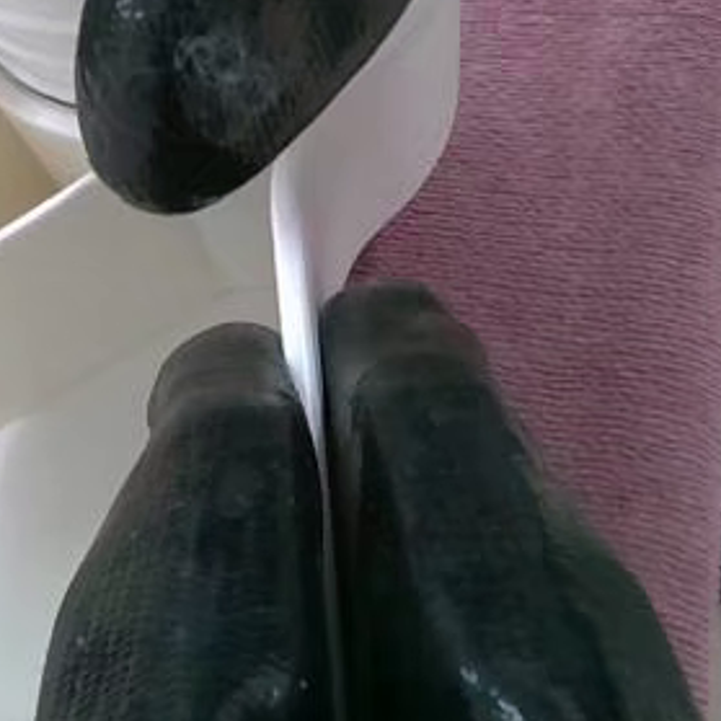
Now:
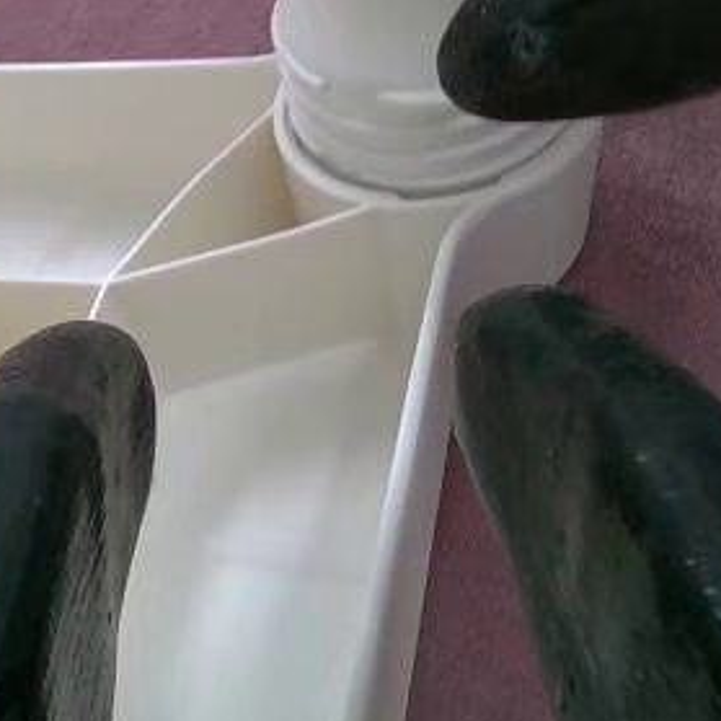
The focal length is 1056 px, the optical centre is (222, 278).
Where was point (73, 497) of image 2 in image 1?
on the gripper
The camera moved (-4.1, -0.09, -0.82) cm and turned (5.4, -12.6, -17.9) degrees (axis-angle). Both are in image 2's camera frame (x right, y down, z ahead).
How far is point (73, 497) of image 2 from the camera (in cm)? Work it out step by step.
Match in image 1: it moves with the camera, so can't triangulate
Estimated depth ~ 6.8 cm
